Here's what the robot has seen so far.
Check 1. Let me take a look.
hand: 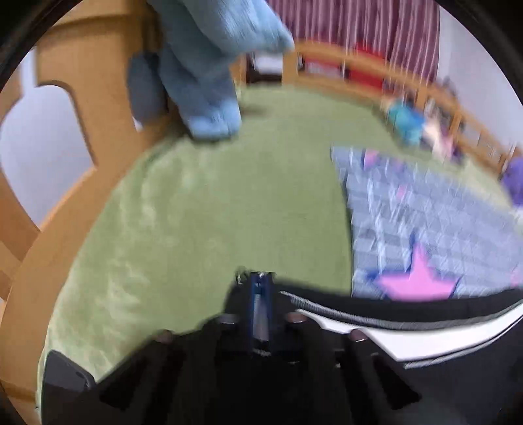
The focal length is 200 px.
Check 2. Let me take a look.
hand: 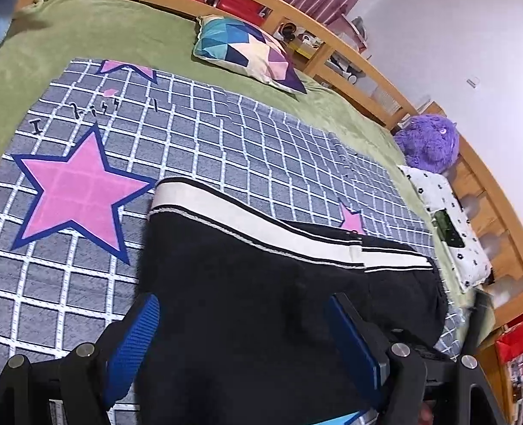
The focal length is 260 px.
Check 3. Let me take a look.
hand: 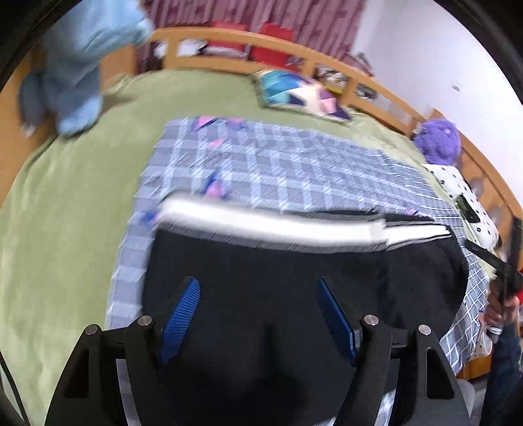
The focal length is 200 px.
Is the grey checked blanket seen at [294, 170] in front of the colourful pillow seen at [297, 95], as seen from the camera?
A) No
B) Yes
B) Yes
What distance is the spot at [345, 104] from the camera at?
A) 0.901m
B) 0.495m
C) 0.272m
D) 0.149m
A) 0.901m
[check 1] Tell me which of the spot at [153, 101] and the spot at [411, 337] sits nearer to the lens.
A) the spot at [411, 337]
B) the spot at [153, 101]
A) the spot at [411, 337]
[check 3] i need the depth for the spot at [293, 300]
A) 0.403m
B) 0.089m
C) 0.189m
C) 0.189m
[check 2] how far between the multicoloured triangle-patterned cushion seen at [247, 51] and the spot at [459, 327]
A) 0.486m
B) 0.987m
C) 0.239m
B) 0.987m
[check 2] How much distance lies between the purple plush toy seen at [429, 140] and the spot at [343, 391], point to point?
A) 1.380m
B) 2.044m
A) 1.380m
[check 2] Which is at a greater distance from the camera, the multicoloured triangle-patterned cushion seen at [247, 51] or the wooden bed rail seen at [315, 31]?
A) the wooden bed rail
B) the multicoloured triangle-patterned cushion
A) the wooden bed rail
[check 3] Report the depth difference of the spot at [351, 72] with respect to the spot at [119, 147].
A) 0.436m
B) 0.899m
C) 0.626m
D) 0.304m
A) 0.436m
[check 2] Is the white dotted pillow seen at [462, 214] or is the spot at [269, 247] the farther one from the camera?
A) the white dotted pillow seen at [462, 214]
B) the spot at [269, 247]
A) the white dotted pillow seen at [462, 214]
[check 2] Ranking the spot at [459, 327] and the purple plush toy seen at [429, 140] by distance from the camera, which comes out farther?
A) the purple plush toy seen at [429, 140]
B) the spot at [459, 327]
A) the purple plush toy seen at [429, 140]
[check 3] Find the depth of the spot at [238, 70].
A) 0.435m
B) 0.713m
B) 0.713m
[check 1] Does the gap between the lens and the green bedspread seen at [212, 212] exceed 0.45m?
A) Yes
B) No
B) No
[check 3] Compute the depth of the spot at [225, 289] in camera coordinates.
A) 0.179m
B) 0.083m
A) 0.179m
